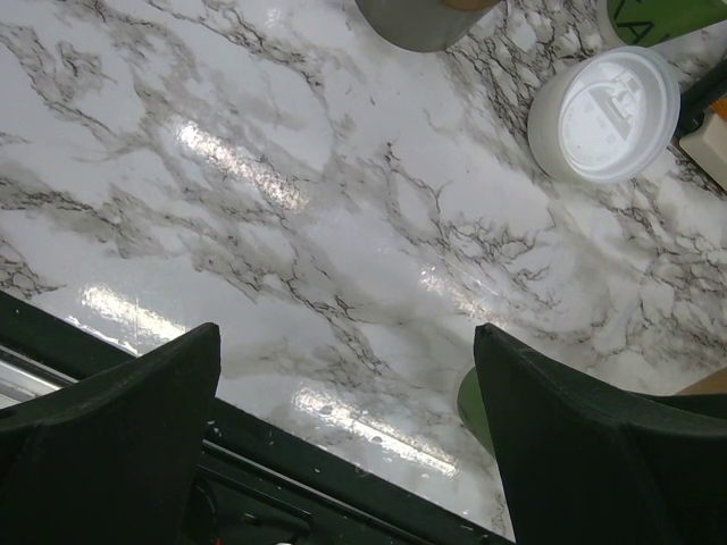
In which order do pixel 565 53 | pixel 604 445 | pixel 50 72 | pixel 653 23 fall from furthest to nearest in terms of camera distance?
1. pixel 565 53
2. pixel 653 23
3. pixel 50 72
4. pixel 604 445

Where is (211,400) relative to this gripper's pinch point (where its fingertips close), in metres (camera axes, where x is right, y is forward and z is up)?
(-0.043, -0.009, -0.020)

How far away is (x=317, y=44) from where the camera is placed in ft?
1.016

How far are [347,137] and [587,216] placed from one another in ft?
0.721

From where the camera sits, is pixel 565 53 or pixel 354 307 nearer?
pixel 354 307

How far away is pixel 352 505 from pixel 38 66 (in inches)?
14.68

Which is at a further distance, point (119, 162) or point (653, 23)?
point (653, 23)

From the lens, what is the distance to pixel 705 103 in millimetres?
364

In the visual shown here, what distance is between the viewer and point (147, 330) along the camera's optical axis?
0.968 feet

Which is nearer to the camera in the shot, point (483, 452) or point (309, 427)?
point (309, 427)

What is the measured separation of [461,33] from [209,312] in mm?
266

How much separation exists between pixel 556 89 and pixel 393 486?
0.327 meters

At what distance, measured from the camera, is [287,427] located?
32.6 cm

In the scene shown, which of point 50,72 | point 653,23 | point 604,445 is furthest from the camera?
point 653,23

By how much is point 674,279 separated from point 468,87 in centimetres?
26.8

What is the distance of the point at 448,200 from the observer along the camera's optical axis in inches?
13.61

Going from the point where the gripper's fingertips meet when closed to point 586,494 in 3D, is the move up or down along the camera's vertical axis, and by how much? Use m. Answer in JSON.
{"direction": "down", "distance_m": 0.018}

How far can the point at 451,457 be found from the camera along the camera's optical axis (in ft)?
1.197

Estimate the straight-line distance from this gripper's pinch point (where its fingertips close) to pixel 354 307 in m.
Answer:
0.183

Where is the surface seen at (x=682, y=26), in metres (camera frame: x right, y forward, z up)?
(0.232, 0.324, 0.185)

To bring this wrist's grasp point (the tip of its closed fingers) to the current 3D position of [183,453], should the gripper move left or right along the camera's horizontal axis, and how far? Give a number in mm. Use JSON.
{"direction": "left", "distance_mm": 42}

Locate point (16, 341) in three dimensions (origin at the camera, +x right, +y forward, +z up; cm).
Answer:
(-22.2, 27.8, -4.0)

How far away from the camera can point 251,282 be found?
1.020 ft

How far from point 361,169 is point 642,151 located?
0.693 feet

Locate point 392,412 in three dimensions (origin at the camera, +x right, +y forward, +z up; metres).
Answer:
(0.020, 0.348, -0.105)

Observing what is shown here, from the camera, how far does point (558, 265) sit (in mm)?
378

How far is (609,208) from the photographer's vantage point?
1.271 ft
